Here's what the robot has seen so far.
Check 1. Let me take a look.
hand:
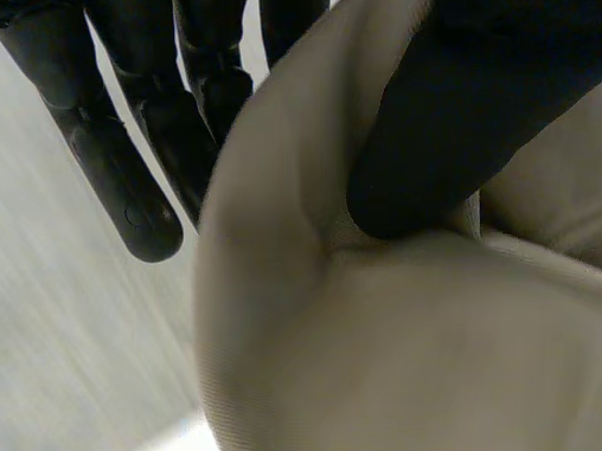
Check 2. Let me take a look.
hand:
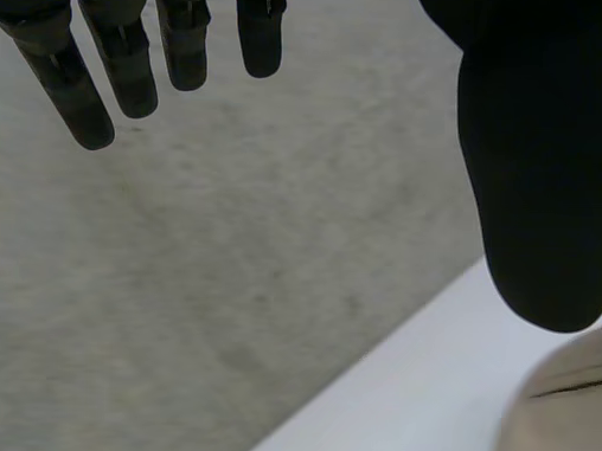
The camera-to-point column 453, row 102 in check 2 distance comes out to 83.2 cm.
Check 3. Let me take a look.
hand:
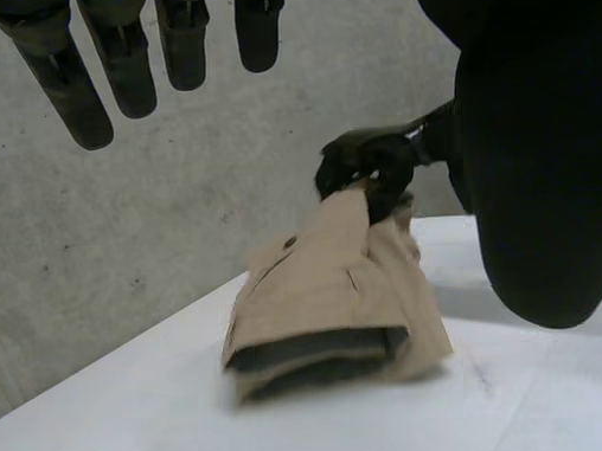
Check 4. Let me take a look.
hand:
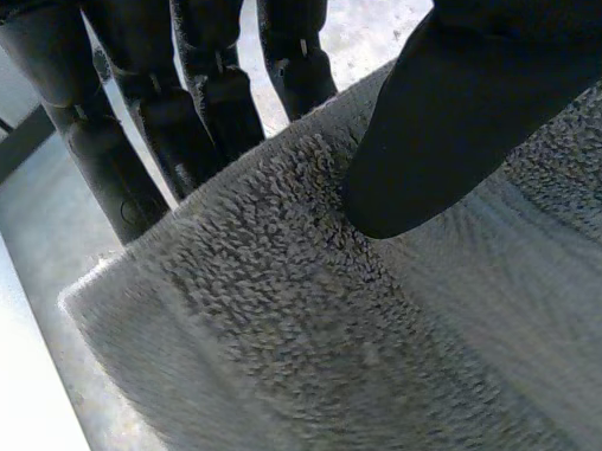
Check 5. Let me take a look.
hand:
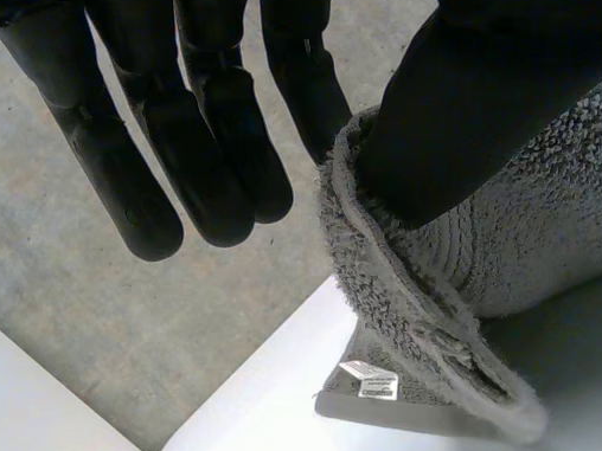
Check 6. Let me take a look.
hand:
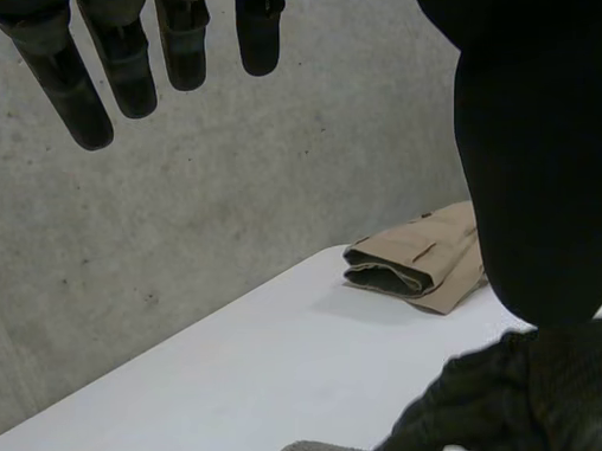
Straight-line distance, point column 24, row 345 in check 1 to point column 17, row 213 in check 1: 15.3 cm.
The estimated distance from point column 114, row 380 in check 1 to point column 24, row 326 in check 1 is 12.4 cm.
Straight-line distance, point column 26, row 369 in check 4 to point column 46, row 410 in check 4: 16.0 cm.
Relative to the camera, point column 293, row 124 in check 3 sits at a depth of 97.2 cm.
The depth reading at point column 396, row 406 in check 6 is 44.0 cm.
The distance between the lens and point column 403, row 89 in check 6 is 125.5 cm.
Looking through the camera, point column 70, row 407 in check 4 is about 154.2 cm away.
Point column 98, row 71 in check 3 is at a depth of 66.9 cm.
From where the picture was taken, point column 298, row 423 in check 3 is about 39.1 cm away.
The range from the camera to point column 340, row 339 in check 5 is 50.6 cm.
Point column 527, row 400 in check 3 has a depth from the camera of 35.0 cm.
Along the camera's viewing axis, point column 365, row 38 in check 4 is 141.1 cm out.
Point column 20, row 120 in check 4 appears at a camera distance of 205.4 cm.
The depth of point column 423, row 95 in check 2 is 80.6 cm.
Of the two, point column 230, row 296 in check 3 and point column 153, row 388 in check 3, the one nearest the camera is point column 153, row 388 in check 3.
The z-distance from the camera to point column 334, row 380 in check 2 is 63.1 cm.
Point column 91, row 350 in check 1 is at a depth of 54.5 cm.
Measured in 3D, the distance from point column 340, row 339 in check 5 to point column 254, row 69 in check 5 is 40.3 cm.
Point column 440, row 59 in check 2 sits 83.9 cm from the camera.
